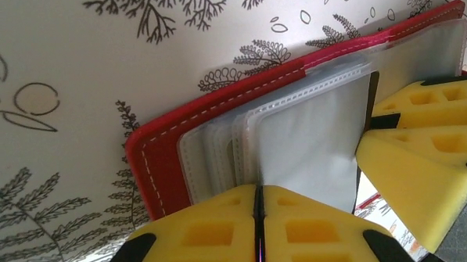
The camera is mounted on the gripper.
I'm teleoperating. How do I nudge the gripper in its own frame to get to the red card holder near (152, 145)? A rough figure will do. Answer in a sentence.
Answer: To bring the fingertips to the red card holder, the gripper must move 3 cm to the left, 3 cm up and 1 cm back.
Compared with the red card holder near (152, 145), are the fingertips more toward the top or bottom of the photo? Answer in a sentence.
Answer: The fingertips are closer to the bottom edge than the red card holder near (152, 145).
